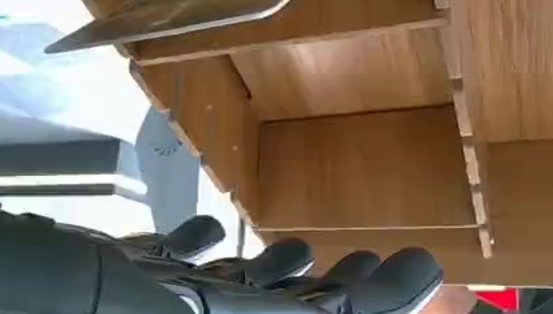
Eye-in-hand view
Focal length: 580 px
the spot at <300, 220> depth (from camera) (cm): 25
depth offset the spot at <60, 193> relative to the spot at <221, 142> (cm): 310
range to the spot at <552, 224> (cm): 23
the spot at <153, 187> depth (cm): 143
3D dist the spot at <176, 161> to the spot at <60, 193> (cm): 215
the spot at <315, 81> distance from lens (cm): 24
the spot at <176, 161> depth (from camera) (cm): 143
